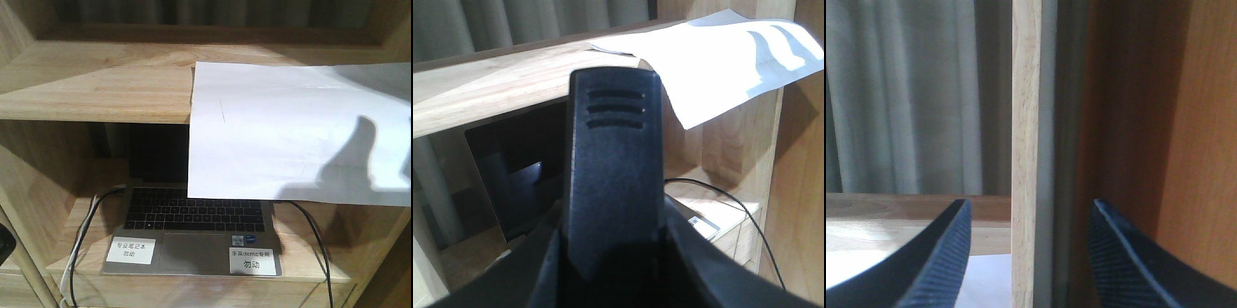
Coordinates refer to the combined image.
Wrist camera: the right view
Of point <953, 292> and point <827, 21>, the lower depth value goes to point <953, 292>.
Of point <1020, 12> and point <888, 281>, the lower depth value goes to point <888, 281>.
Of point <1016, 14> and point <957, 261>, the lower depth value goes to point <957, 261>.
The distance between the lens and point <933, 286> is 0.080 metres.
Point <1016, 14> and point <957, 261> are 0.115 metres apart.
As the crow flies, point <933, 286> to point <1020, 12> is 0.126 metres.
